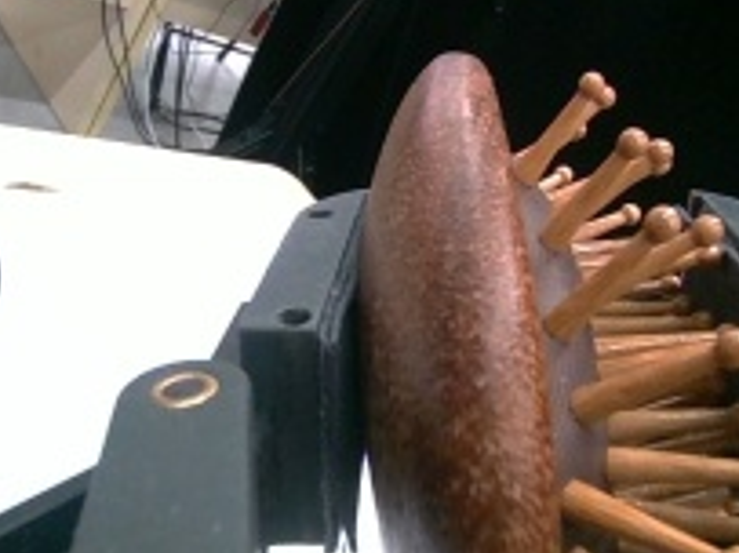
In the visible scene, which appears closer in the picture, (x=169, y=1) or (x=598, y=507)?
(x=598, y=507)

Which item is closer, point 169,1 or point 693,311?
point 693,311

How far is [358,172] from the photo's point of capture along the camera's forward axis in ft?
5.352

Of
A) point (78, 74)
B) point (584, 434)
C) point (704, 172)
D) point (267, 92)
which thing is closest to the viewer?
point (584, 434)

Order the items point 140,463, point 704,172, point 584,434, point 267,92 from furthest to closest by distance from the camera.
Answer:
1. point 267,92
2. point 704,172
3. point 584,434
4. point 140,463

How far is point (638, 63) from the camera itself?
1271 millimetres

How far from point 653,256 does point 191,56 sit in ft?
5.847

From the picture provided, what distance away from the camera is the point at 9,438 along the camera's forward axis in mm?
326

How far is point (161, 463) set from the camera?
0.064 meters

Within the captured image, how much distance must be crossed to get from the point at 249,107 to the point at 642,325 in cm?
153.2

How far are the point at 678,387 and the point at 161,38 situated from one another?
172.4 cm

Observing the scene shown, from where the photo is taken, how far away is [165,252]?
0.474 m

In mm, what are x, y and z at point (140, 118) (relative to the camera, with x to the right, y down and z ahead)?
(-503, -352, 1780)

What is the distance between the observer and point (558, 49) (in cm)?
138.8

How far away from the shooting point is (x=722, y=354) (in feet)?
0.271

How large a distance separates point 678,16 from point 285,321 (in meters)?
1.312

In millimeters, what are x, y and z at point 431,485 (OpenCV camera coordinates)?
(5, 18, 69)

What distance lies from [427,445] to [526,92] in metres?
1.449

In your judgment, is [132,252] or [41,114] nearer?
[132,252]

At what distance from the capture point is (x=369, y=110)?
1575mm

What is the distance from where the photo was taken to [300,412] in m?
0.081

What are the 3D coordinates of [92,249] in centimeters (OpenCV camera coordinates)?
(-14.8, -1.6, 44.2)

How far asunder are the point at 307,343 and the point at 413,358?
0.036 feet
